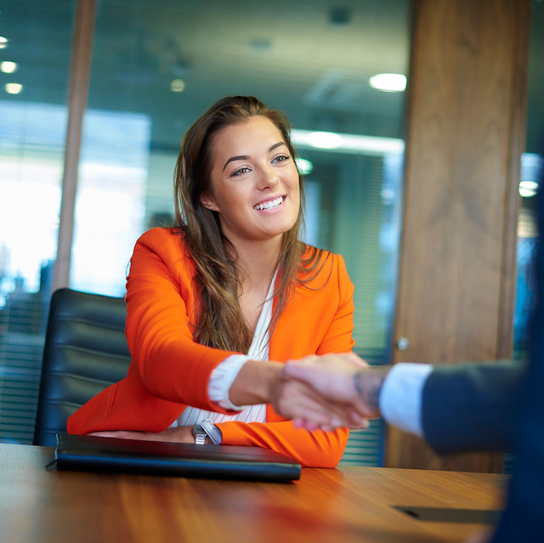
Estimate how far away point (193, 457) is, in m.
0.93
